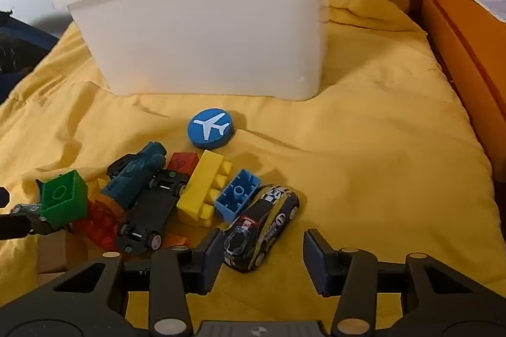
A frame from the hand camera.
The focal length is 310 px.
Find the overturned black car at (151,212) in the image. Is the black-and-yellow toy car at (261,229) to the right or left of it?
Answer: Right
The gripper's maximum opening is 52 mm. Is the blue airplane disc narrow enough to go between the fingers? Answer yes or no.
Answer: Yes
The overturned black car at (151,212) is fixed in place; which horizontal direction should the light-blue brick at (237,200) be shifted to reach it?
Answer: Left
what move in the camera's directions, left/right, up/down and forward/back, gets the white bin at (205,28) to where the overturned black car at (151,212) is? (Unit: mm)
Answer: Left 23 mm, down 141 mm and back 50 mm
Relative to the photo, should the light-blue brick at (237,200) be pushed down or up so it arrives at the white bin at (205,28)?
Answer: Up
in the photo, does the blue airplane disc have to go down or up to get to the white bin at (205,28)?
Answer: Up
